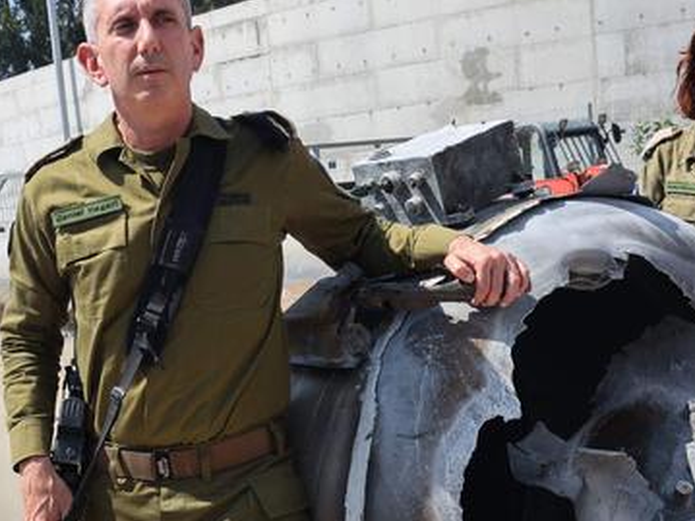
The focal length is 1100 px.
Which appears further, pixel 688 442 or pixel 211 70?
pixel 211 70

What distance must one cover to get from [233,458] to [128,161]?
23.9 inches

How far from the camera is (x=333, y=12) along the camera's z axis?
16386 millimetres

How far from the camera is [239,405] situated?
2.04 metres

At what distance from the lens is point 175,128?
7.00 feet

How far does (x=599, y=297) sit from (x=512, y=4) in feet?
40.8

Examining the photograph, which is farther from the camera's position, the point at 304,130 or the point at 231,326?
the point at 304,130

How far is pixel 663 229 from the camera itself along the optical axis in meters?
2.22

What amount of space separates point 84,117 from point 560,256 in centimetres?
2003

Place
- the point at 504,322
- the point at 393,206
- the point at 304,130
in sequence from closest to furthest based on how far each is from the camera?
the point at 504,322 → the point at 393,206 → the point at 304,130

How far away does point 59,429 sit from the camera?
2.09 metres

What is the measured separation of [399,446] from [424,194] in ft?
1.98

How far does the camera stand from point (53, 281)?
218cm

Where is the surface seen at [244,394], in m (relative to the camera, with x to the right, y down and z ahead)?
(-0.19, 0.25, 2.04)

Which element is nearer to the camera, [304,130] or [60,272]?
[60,272]

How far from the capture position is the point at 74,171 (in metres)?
2.15

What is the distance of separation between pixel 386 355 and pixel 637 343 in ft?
1.90

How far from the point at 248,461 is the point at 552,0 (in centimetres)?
1256

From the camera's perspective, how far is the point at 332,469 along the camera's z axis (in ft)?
6.65

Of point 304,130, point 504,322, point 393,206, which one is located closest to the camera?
point 504,322

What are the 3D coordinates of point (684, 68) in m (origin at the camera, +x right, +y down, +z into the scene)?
(0.94, -0.54, 3.10)

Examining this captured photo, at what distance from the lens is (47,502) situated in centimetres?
206

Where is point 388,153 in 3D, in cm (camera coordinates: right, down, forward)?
(9, -23, 241)
